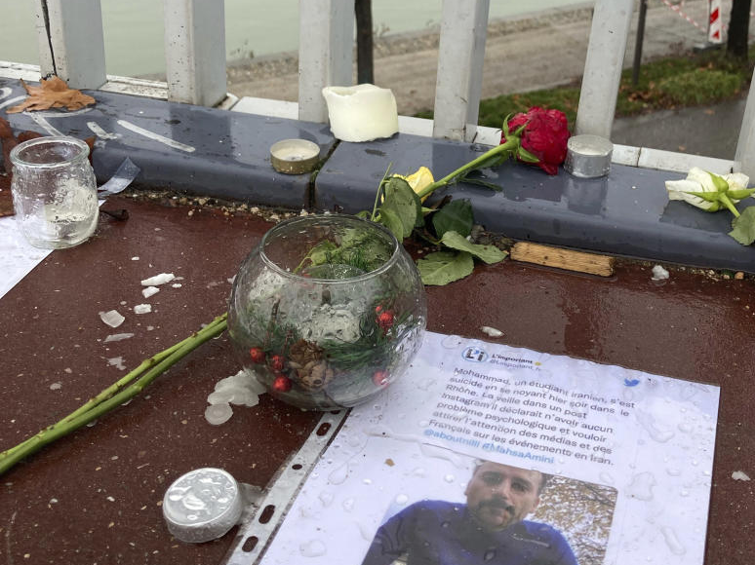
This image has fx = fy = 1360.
Check whether the metal lid near x=203, y=505 lies at a greater depth than the white pillar candle.
1. No
2. Yes
1. No
Which one's nearer, the wooden stick near x=562, y=259 or the clear glass bowl near x=328, y=310?
1. the wooden stick
2. the clear glass bowl
2. the clear glass bowl
Compute the depth of the spot at x=181, y=396 in camera coordinates.
1. 583 millimeters
2. 834 millimeters
2. 834 millimeters
Kindly provide the distance between the wooden stick near x=562, y=259 and the metal lid near x=203, y=505.
1. 358 millimeters
2. 515 millimeters
3. 249 millimeters
1. 358 millimeters
